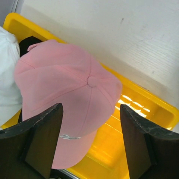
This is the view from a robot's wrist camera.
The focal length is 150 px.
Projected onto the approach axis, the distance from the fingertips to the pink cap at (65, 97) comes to 3.6 centimeters.
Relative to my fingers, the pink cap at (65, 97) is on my left.
